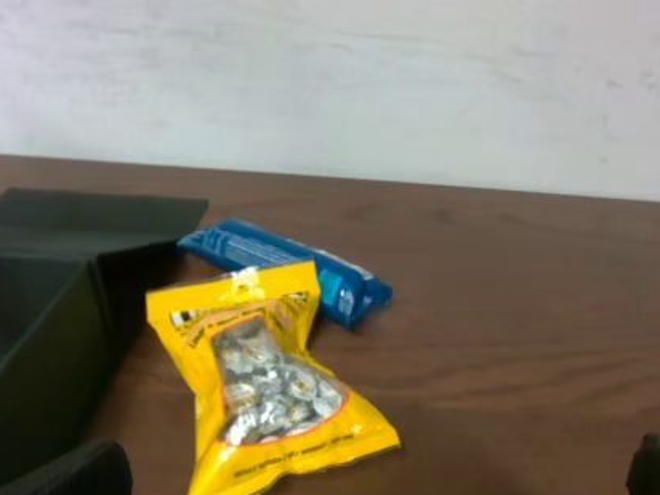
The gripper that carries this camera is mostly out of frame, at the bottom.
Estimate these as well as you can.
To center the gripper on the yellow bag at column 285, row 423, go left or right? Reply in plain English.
Left!
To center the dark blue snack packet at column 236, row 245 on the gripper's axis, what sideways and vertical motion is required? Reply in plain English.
The gripper should go 11.0 cm left and 6.9 cm down.
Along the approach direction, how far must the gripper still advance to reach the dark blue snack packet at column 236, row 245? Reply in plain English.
That'd be 30.9 cm.
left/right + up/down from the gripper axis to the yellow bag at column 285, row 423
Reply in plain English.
In the tool frame, pointing the fingers straight at the yellow bag at column 285, row 423 calls for a shift of 4.7 cm left and 10.5 cm down.
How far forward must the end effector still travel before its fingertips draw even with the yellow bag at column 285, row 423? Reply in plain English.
14.3 cm forward.
